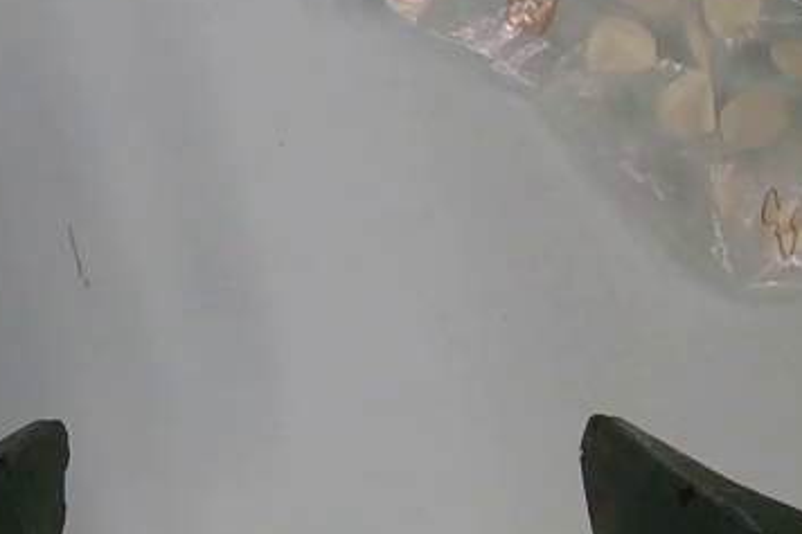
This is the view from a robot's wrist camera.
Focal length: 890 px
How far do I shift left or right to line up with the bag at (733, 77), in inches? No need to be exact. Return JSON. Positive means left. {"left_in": -8}
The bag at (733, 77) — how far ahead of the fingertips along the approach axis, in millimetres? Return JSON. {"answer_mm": 264}
